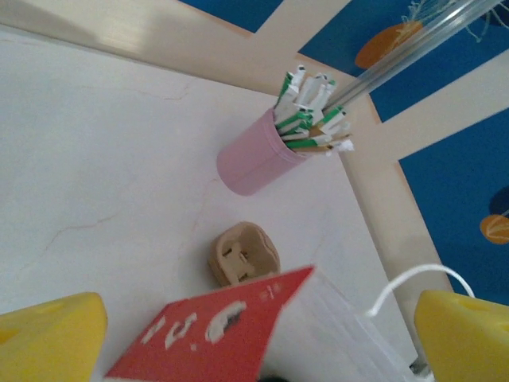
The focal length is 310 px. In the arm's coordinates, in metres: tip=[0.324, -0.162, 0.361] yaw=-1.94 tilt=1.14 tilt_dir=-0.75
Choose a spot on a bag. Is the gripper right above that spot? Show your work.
Bag: at (230, 330)
Going straight down, the gripper lands at: (53, 362)
Offset right in the picture ≈ 0.074 m
Offset up in the picture ≈ 0.014 m
Picture right, in the arm's axes = (cos(yaw), sin(yaw)) = (cos(-1.94), sin(-1.94)) = (-0.361, -0.933)
Picture up, in the arm's axes = (-sin(yaw), cos(yaw)) = (0.933, -0.361)
Move = offset right × picture right + offset up × picture up = 0.074 × (-0.361, -0.933) + 0.014 × (0.933, -0.361) = (-0.014, -0.074) m
Target = tip + move = (0.324, -0.162) + (-0.014, -0.074) = (0.310, -0.236) m
Distance to move = √((-0.014)² + (-0.074)²) = 0.075 m
Lined up (within 0.02 m)? 0.075 ≥ 0.02, so no
